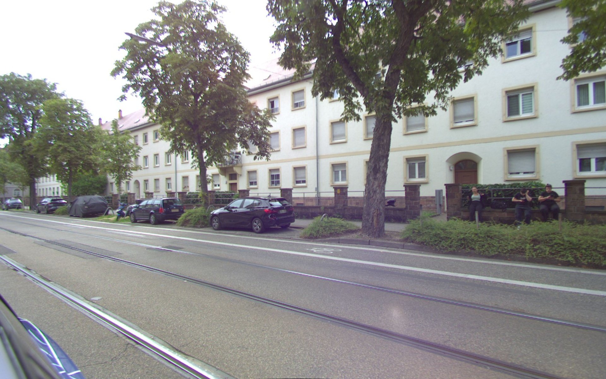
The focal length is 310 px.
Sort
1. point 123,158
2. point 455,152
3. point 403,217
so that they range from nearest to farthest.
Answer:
point 403,217, point 455,152, point 123,158

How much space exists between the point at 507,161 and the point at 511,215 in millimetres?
6519

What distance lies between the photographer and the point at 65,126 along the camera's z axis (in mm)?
27567

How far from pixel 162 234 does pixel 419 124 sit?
1549cm

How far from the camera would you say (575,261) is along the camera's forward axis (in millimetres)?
6377

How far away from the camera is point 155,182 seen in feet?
129

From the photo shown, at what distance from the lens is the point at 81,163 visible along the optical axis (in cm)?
2796

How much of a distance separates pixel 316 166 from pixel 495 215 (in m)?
13.9

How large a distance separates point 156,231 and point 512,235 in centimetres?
1437

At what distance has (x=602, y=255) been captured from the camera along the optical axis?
20.2 feet

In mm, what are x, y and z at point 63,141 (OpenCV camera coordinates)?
(-21815, -4202, 29233)

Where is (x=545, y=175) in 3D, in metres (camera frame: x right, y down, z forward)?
(12.06, -0.61, 15.34)

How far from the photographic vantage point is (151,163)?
1566 inches

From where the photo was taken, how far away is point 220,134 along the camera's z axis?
14.9m

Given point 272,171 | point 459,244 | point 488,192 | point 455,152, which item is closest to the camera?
point 459,244

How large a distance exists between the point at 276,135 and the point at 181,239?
52.8ft

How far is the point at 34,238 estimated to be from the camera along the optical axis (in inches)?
505

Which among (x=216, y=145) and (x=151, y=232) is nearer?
(x=151, y=232)

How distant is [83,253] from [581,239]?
12.3 meters

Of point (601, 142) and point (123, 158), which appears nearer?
point (601, 142)

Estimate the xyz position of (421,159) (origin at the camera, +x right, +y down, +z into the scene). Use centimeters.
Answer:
(750, -171, 1914)

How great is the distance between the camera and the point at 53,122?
27.8m

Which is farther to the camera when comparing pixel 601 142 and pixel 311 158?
pixel 311 158
